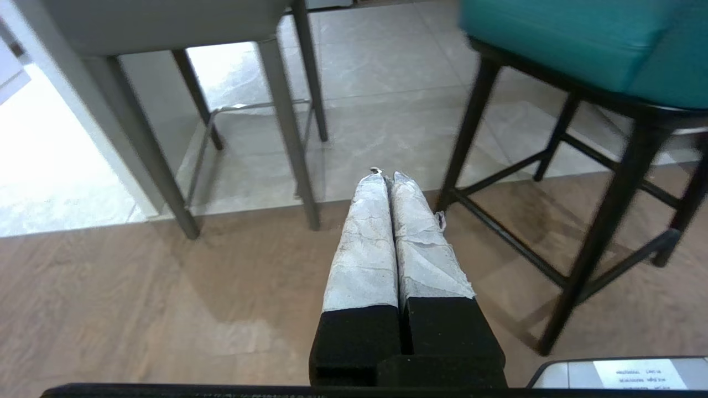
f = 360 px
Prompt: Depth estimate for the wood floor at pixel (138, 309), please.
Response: 870 millimeters.

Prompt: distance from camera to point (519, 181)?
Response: 1080 millimeters.

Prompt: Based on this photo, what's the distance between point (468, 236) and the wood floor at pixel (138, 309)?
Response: 860 millimeters.

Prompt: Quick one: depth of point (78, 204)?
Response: 1151 millimeters.

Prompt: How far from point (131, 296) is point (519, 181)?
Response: 1124 millimeters.

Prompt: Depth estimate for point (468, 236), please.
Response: 952 millimeters.

